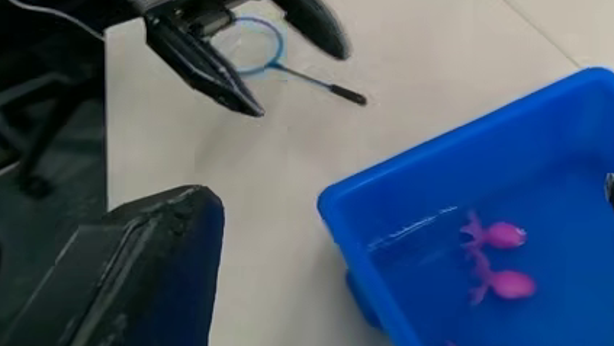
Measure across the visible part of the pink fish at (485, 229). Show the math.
Real size ≈ 3.6 cm
Edges: (460, 229), (521, 229)
Size in pixels = 521 − 460 = 61 px
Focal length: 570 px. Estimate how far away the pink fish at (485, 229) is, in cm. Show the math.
Distance from the camera = focal length × real size / size in pixels = 570 × 3.6 / 61 = 33.6 cm
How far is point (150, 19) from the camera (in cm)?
31.4
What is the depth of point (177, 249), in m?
0.075
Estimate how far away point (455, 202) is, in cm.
34.8
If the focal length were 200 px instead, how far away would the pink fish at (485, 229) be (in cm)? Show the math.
Distance from the camera = focal length × real size / size in pixels = 200 × 3.6 / 61 = 11.8 cm
